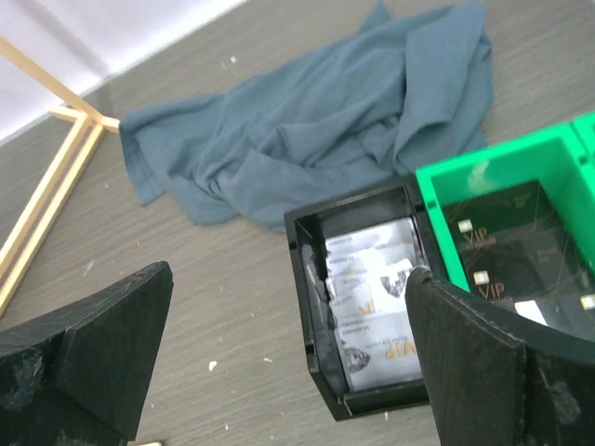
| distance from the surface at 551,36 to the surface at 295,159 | 0.30 metres. |
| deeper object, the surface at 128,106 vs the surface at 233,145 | The surface at 128,106. |
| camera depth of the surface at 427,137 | 0.37 metres. |
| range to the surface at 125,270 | 0.51 metres. |
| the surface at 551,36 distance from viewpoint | 0.42 metres. |
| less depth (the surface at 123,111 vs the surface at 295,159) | The surface at 295,159. |
